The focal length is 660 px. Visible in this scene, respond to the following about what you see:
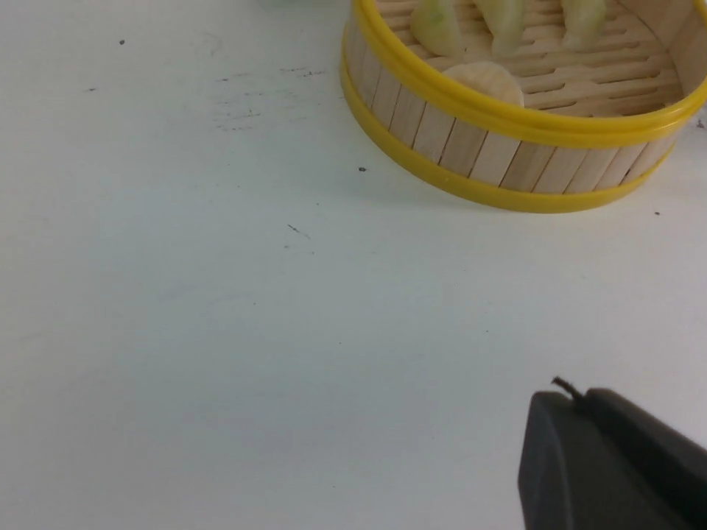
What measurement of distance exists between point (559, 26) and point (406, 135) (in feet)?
0.499

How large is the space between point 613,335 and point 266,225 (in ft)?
0.639

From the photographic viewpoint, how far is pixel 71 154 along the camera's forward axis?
0.382 m

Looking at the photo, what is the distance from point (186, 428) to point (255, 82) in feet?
0.788

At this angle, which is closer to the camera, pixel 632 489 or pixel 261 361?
pixel 632 489

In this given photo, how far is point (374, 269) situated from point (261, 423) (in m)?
0.107

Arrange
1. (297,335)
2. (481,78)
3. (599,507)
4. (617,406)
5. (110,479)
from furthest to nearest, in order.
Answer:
(481,78) → (297,335) → (110,479) → (617,406) → (599,507)

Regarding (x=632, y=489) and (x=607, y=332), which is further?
(x=607, y=332)

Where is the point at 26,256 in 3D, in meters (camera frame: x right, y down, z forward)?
(-0.170, -0.004, 0.338)

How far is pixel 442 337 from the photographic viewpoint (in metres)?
0.343

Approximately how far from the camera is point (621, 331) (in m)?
0.363

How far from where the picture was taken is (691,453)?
0.095 meters

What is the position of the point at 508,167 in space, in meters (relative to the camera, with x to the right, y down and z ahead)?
(0.086, -0.054, 0.376)

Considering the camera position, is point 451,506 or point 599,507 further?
point 451,506

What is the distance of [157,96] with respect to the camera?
419 mm

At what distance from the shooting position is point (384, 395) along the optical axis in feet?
1.050

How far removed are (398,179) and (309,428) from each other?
16.8 cm

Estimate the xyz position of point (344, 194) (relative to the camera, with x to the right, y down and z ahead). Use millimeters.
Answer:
(-5, -41, 391)

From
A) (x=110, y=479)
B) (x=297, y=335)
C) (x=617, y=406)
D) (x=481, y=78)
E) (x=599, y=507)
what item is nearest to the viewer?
(x=599, y=507)

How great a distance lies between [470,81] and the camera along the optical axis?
0.390 m

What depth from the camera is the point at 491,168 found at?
37.9 cm

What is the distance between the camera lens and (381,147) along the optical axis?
41.4 cm
